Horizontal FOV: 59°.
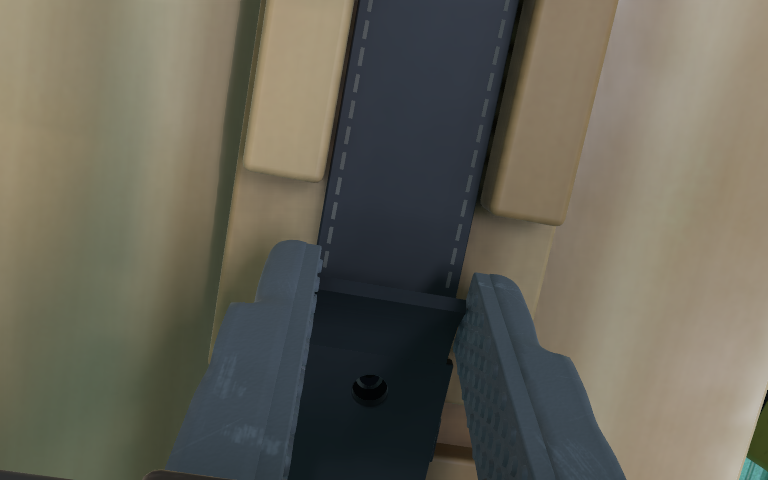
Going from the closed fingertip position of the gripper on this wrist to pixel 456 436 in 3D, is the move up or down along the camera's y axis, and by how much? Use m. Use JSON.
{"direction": "down", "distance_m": 0.042}

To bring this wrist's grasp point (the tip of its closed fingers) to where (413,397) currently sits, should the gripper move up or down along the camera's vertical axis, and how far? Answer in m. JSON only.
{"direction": "down", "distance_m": 0.024}

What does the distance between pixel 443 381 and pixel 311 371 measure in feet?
0.101

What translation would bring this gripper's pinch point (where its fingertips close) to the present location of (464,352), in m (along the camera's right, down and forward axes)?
(0.015, 0.011, -0.010)

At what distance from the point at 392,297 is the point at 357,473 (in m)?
0.050

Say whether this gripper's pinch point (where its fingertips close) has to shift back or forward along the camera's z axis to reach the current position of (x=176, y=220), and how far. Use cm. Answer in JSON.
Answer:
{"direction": "forward", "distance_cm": 4.2}

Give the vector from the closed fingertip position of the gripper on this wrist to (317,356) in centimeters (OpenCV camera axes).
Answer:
(-1.6, 1.4, 0.4)

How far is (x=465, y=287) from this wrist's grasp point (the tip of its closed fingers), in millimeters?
27

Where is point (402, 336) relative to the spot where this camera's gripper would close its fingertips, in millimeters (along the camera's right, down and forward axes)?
(3, 9, 2)

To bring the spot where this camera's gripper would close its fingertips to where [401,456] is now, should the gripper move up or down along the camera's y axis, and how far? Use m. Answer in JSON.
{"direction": "down", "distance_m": 0.040}

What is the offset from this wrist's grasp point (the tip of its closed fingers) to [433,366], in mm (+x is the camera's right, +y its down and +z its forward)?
(10, 17, 6)

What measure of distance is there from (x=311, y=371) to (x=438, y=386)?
3.0 cm

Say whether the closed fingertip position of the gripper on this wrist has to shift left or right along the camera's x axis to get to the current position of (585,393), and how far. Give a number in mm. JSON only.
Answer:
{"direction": "right", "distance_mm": 32}

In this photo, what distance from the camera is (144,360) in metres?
0.202

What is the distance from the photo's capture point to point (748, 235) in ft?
0.672

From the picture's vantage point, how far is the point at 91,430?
0.675ft

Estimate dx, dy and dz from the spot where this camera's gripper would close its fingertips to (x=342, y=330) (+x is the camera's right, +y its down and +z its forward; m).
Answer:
(-0.011, 0.008, 0.001)

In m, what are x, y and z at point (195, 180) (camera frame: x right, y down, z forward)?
(-0.053, -0.017, 0.192)

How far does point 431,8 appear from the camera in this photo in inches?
6.08

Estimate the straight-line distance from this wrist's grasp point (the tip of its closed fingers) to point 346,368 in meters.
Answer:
0.020
